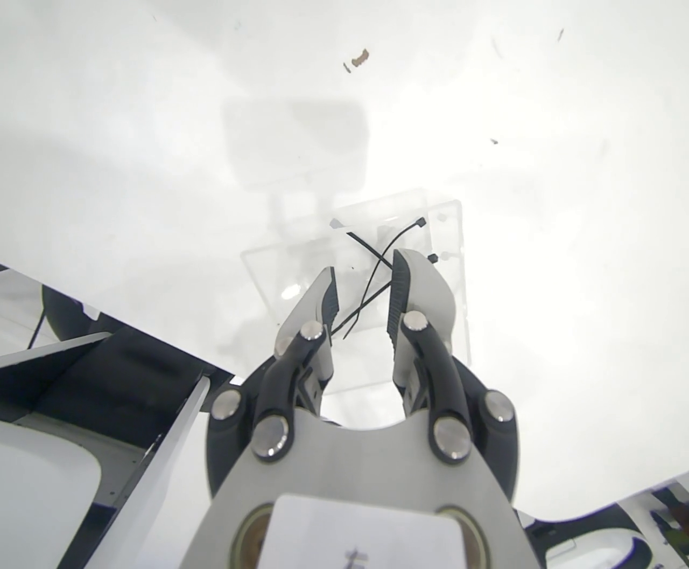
Give me the range from the camera to point [465, 205].
Answer: 136 mm
Which has the larger depth value, point [279, 373] or the tray located at [462, 302]?
Answer: The tray located at [462, 302]
What's the distance from my viewpoint to point [571, 262]?
Answer: 155 mm
I want to know how far point [347, 390] is from the camera.
Answer: 185 mm
